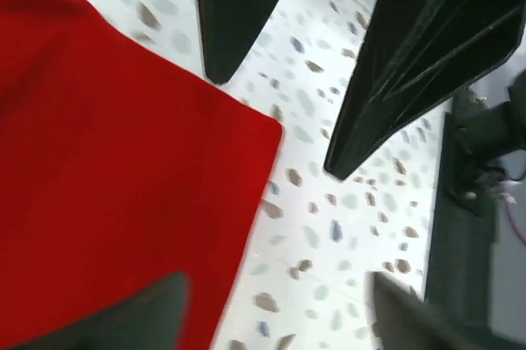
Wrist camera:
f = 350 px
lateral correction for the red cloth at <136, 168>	Left
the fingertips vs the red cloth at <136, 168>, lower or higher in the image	Lower
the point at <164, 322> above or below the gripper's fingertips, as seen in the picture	Below
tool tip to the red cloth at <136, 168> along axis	9cm
